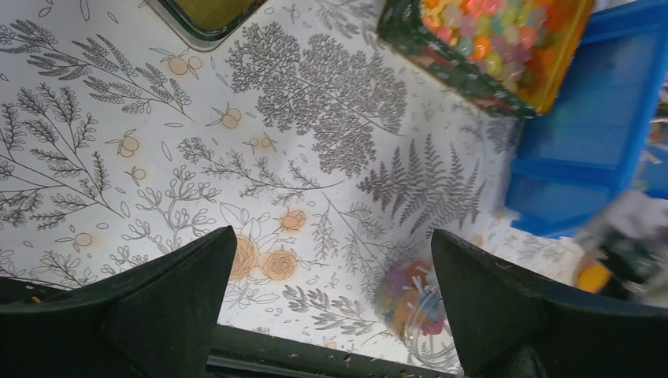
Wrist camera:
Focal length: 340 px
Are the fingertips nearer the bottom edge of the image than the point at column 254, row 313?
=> No.
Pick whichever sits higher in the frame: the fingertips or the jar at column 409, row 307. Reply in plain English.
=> In the frame, the fingertips appear higher than the jar at column 409, row 307.
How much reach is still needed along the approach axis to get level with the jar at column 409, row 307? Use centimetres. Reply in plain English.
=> It's 3.1 cm.
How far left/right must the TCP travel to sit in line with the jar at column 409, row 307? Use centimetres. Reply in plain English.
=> Something like 6.6 cm to the right.
